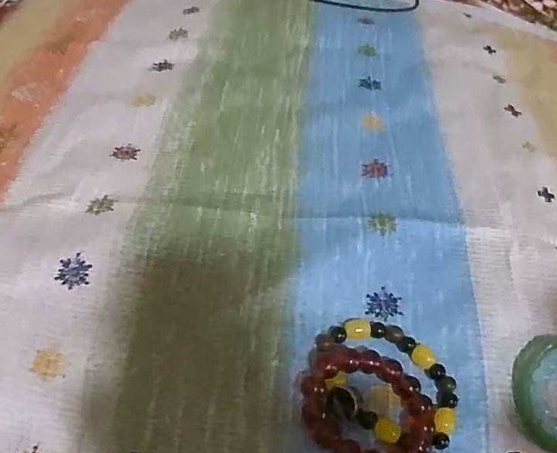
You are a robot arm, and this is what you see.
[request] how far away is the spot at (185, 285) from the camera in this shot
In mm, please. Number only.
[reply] 273
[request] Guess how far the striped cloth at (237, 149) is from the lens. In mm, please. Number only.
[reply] 351
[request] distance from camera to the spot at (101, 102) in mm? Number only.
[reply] 387
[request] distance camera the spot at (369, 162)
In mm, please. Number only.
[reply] 350
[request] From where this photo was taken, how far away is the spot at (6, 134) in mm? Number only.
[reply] 364
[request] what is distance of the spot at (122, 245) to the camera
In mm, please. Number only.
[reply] 289
